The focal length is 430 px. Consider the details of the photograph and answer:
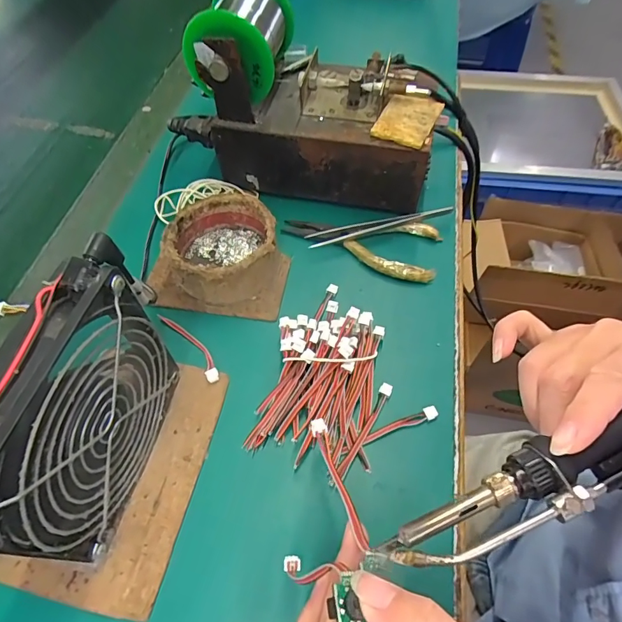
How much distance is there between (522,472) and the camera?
177 millimetres

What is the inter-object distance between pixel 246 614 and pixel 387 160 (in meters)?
0.318

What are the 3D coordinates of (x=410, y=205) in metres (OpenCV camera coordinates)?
(0.087, -0.092, 0.372)

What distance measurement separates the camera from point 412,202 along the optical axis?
1.211ft

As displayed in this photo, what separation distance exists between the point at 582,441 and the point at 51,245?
403 millimetres

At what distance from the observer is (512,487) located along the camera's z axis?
176 millimetres

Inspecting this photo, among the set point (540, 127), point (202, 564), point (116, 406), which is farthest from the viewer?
point (540, 127)

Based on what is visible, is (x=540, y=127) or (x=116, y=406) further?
(x=540, y=127)

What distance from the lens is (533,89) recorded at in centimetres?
119.9

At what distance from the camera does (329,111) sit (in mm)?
351

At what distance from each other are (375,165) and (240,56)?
12.7 cm

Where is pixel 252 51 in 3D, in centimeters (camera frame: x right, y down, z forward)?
(-4.2, -18.8, 31.0)

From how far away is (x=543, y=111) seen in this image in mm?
1174

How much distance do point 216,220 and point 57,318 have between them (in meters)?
0.196

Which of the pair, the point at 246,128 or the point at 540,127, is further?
the point at 540,127

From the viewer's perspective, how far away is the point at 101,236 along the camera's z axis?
0.648 ft

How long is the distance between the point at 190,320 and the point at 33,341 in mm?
153

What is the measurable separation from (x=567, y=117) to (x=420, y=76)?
1104 mm

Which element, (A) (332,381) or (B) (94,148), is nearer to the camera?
(A) (332,381)

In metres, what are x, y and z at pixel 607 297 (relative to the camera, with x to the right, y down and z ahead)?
(0.552, -0.026, 0.794)

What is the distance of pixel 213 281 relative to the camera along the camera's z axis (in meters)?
0.301

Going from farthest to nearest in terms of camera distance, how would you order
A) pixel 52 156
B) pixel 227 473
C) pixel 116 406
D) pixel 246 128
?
pixel 52 156, pixel 246 128, pixel 227 473, pixel 116 406

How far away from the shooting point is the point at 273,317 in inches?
12.80
